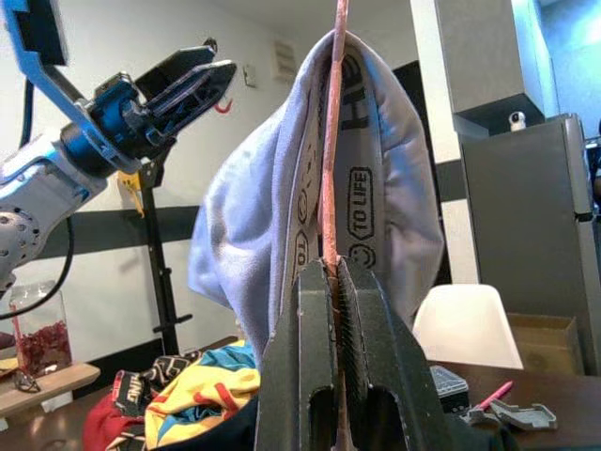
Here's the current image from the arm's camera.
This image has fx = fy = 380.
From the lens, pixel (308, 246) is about 14.4 cm away.
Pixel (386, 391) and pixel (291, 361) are 1.7 cm apart.
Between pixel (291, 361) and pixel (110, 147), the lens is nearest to pixel (291, 361).
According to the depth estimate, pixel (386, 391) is 6.4 cm from the camera.
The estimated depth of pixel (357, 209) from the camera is 16.2 cm.
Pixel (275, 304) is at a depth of 13.9 cm.
